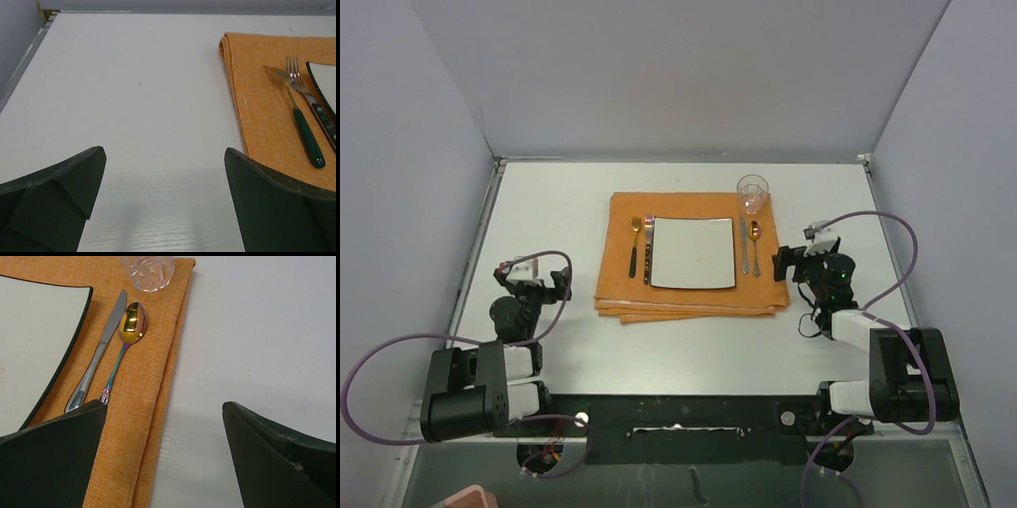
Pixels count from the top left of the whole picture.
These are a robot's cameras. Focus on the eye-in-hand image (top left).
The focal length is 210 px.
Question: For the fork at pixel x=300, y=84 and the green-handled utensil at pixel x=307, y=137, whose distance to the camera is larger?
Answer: The fork.

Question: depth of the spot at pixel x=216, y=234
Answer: ~20.1 centimeters.

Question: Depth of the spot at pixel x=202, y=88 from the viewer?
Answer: ~32.7 centimeters.

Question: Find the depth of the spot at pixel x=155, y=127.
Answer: ~27.9 centimeters.

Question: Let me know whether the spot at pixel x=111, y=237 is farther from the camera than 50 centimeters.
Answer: No.

